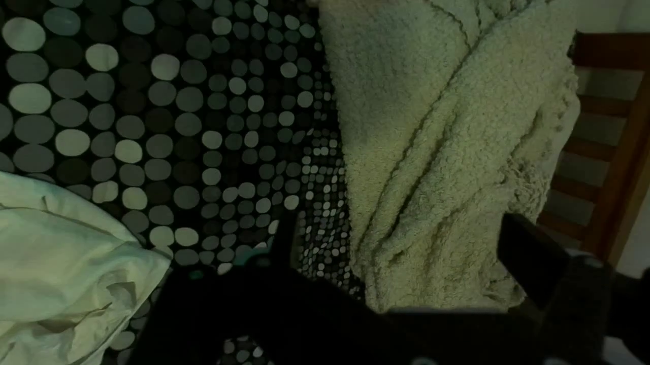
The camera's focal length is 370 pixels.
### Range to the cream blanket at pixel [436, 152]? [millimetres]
~553 mm

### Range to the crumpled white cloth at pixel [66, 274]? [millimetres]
~389 mm

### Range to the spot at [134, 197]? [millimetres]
~433 mm

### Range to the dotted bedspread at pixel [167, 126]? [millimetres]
~425 mm

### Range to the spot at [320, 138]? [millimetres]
~528 mm

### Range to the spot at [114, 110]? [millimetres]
~394 mm

